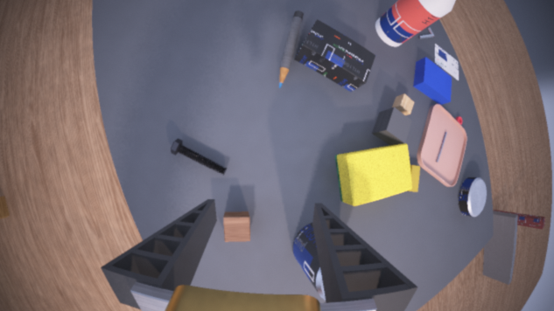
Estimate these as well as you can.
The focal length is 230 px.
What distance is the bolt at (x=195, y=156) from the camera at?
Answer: Approx. 0.280 m.
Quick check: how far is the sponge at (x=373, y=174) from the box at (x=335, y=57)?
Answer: Approx. 0.166 m.
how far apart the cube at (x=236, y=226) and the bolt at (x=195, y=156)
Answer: Approx. 0.102 m.
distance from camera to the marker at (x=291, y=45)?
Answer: Approx. 0.305 m.
